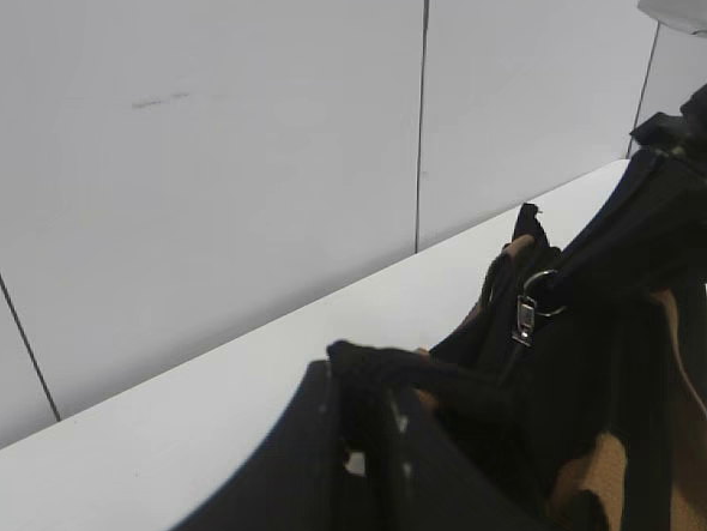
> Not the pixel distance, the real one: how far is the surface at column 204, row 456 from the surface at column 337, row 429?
325 mm.
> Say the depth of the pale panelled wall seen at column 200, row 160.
415 mm.
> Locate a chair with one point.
The camera can't see the chair from here.
